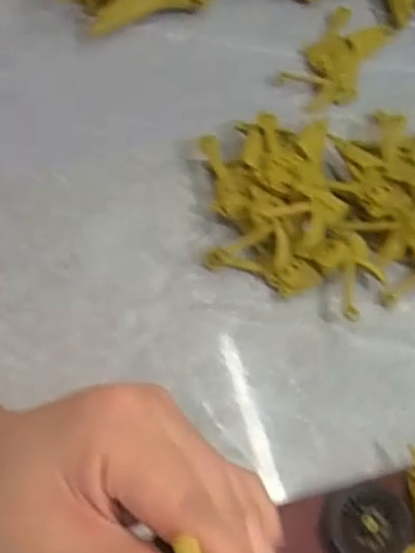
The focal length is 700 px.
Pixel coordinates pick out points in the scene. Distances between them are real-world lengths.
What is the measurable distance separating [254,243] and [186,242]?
0.04 m

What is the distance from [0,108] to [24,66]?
0.145 ft

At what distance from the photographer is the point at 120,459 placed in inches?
8.62

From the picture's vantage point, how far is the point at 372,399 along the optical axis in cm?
36.2

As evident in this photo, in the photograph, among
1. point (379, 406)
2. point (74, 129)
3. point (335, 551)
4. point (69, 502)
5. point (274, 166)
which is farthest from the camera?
point (74, 129)

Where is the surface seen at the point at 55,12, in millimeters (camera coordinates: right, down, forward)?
(-110, -192, 519)

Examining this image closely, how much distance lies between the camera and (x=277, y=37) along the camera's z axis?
500 millimetres

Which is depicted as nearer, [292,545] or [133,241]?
[292,545]

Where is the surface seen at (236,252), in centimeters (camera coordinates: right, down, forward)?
(1.7, -1.3, 39.9)

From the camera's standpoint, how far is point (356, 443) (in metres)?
0.35

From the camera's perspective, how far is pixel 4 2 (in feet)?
1.74

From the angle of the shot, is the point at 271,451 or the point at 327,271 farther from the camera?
the point at 327,271

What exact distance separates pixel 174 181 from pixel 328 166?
0.10 meters

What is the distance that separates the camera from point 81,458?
0.722ft

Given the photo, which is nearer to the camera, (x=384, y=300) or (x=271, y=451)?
(x=271, y=451)

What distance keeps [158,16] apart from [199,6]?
31 mm

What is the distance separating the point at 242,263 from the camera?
39.8 centimetres

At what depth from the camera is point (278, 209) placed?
384 mm

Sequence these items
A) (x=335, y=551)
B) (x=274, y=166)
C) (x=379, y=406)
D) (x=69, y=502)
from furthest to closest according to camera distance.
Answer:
(x=274, y=166)
(x=379, y=406)
(x=335, y=551)
(x=69, y=502)

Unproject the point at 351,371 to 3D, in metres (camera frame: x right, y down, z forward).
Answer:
(0.077, 0.051, 0.371)

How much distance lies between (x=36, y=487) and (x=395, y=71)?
1.283 feet

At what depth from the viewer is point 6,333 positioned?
38.6 cm

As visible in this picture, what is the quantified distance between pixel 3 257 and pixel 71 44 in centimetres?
19.0
